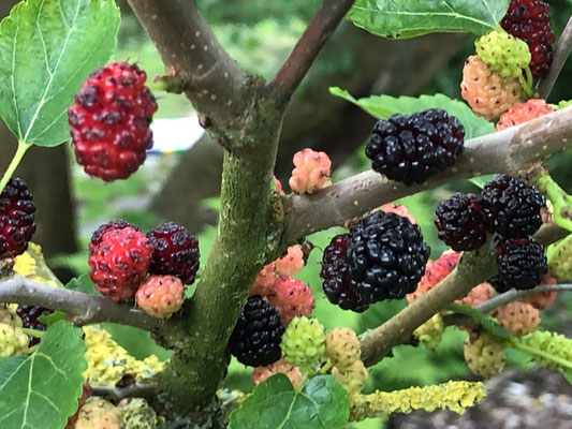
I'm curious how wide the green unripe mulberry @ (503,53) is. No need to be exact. 0.01 metres
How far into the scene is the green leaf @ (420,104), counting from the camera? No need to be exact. 0.40 metres
